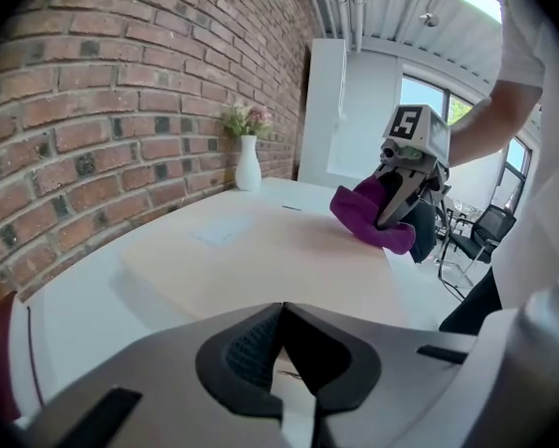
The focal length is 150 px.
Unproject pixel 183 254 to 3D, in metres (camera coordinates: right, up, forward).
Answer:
(-0.166, -0.051, 0.232)

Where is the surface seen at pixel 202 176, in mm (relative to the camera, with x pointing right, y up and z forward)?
(-258, 160, 466)

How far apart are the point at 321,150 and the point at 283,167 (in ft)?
1.195

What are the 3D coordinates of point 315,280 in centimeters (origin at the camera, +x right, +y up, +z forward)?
(5.3, -8.2, 20.7)

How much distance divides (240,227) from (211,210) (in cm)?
13.2

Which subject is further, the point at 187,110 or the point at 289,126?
the point at 289,126

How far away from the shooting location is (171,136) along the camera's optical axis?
325 mm

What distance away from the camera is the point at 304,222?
0.374m

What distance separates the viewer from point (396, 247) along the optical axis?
0.702ft

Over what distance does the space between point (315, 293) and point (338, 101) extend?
137.7 cm

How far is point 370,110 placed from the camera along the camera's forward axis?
5.770 ft

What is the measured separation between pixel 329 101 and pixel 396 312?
4.564 ft

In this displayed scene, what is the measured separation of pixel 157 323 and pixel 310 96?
4.916ft

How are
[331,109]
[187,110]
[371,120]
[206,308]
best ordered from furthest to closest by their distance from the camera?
[371,120] > [331,109] > [187,110] > [206,308]

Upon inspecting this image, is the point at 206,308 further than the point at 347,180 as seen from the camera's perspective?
No

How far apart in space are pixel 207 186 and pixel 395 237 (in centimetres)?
55.1

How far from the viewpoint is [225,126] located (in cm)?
49.1

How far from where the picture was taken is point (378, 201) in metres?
0.205

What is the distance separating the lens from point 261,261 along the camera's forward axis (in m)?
0.236

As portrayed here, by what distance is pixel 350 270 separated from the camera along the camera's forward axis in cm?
22.8

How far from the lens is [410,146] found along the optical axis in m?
0.169

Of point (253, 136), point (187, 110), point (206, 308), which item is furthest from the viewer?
point (253, 136)

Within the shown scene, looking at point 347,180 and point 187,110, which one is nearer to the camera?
point 187,110
